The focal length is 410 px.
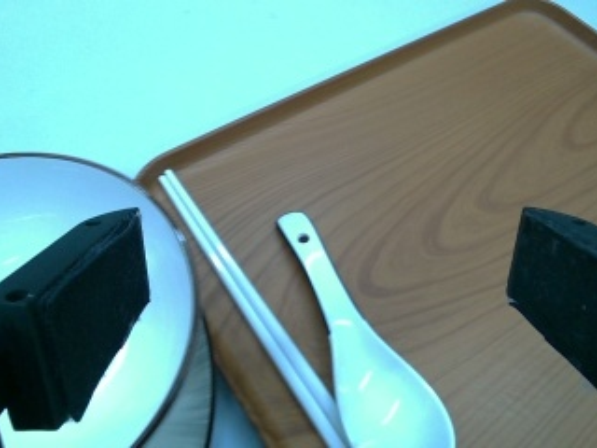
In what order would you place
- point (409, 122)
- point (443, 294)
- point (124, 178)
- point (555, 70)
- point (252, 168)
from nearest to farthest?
point (124, 178), point (443, 294), point (252, 168), point (409, 122), point (555, 70)

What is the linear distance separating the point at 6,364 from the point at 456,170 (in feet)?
0.795

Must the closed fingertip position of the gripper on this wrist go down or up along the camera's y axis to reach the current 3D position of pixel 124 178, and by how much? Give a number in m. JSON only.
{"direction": "up", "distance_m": 0.018}

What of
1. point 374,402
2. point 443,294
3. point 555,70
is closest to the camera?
point 374,402

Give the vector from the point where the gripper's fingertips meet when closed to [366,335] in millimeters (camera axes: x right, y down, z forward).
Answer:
(20, 49, 73)

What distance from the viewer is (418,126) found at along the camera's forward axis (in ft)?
0.869

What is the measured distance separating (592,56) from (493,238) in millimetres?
214

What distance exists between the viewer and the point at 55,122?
240 millimetres

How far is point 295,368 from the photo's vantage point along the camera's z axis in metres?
0.183

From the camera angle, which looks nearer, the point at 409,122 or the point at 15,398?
the point at 15,398

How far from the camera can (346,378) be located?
0.175 meters

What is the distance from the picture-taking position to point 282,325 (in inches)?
7.60

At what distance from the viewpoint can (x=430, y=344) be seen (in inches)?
7.75

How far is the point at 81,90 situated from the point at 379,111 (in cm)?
19.1

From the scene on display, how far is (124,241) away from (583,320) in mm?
92

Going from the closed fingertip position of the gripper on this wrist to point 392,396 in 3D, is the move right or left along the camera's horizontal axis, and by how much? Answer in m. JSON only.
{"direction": "right", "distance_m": 0.029}

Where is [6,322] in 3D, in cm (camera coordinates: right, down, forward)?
(-4.4, 1.5, 6.1)

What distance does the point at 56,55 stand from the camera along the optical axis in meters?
0.266

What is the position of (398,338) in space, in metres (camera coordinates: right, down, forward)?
(0.049, 0.056, 0.196)

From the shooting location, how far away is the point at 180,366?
11.9 centimetres

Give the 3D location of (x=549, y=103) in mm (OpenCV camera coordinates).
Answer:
(182, -87, 291)

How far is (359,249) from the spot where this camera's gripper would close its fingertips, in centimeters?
10.8

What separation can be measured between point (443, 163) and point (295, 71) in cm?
11.8

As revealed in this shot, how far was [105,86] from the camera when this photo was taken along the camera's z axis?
0.257 m

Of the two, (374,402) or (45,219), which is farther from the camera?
(374,402)

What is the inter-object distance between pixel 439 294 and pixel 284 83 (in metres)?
0.169

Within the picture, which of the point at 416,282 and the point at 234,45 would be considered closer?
the point at 416,282
